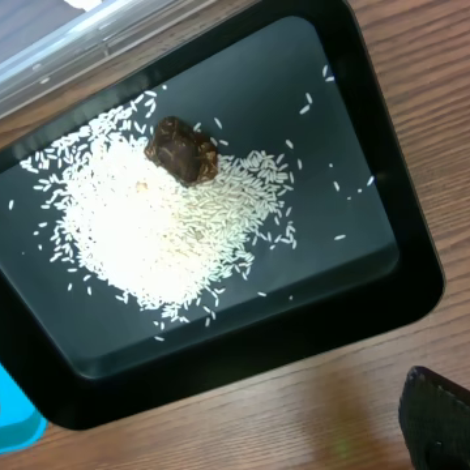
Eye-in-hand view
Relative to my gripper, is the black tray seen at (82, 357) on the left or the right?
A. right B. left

B. left

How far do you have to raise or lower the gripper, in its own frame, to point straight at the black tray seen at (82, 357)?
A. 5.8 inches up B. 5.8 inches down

B. 5.8 inches down

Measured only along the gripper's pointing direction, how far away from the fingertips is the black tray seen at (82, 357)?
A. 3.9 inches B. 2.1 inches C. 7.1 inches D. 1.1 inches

C. 7.1 inches

